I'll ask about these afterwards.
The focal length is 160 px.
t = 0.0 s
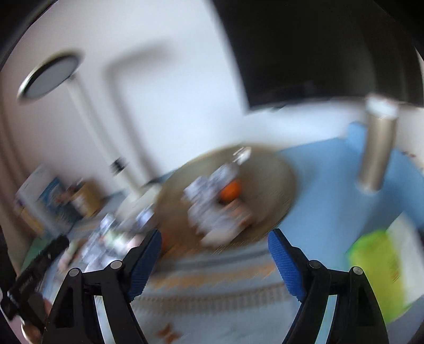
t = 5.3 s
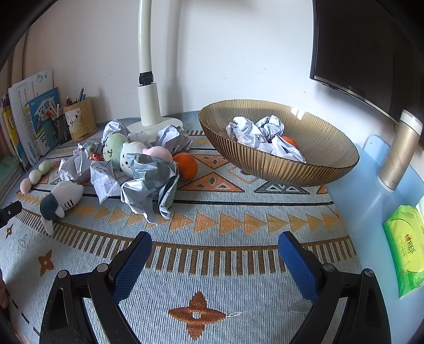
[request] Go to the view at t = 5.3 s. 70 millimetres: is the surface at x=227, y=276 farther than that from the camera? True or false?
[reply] true
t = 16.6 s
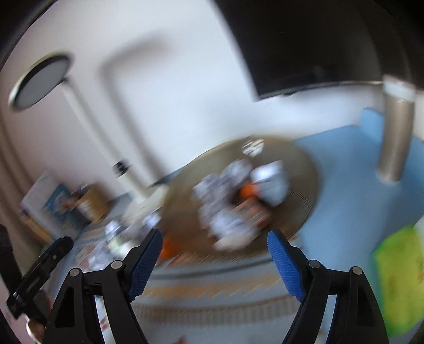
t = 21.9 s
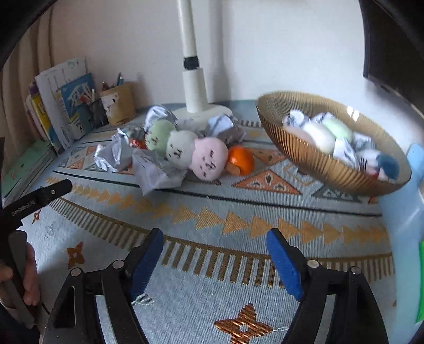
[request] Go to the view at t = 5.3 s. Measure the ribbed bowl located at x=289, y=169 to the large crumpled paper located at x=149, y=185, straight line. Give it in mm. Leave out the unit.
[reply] 137
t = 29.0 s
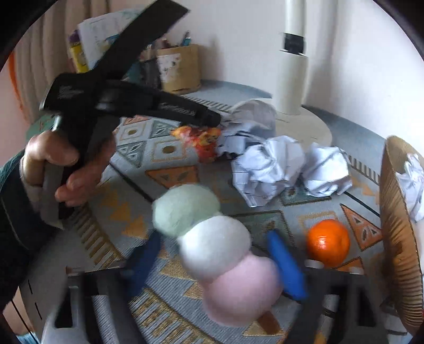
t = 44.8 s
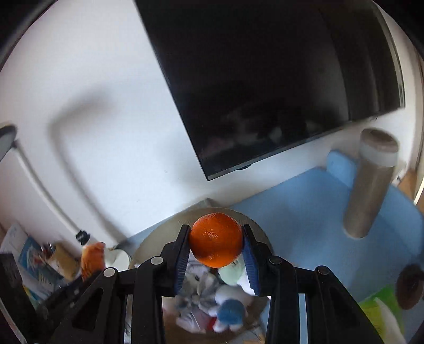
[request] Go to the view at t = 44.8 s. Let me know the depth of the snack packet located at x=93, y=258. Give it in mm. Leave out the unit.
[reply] 145
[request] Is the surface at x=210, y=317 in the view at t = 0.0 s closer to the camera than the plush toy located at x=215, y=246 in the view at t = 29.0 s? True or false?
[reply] false
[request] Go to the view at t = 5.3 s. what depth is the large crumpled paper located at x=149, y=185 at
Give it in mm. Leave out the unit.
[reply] 152
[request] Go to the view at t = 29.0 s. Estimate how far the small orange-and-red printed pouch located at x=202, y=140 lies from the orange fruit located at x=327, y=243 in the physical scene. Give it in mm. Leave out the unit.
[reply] 154
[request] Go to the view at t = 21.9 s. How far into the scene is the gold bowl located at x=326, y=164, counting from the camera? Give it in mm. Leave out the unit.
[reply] 119
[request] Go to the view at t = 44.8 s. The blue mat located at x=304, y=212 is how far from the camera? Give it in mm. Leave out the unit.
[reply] 326
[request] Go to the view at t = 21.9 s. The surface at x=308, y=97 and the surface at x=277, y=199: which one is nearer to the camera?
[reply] surface at x=277, y=199
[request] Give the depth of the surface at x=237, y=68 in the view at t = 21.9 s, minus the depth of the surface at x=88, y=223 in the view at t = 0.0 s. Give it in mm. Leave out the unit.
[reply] -168
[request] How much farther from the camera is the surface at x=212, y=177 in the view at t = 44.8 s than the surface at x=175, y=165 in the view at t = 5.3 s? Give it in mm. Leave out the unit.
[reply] 83
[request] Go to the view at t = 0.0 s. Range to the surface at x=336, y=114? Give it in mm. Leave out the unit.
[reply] 361
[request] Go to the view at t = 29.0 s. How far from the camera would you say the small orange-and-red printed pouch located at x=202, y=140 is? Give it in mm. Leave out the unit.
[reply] 173
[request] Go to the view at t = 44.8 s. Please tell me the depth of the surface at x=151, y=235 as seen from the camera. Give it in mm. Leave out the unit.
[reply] 324
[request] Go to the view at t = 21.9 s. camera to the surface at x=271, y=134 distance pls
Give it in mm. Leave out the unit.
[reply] 173
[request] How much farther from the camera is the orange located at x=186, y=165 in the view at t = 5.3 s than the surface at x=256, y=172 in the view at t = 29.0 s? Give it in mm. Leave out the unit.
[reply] 83
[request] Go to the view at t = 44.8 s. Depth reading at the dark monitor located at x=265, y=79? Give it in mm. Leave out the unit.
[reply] 187
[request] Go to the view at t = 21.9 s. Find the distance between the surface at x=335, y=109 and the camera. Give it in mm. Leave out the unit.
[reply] 244
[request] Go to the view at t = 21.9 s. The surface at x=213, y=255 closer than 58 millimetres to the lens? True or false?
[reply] false
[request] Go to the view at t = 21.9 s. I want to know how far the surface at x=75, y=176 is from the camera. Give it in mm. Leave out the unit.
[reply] 250
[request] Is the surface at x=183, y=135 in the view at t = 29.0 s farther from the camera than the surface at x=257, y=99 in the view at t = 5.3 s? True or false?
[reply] false
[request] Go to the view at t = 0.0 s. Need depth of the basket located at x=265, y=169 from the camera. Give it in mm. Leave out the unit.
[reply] 330
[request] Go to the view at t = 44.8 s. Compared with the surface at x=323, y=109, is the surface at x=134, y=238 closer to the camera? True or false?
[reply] false
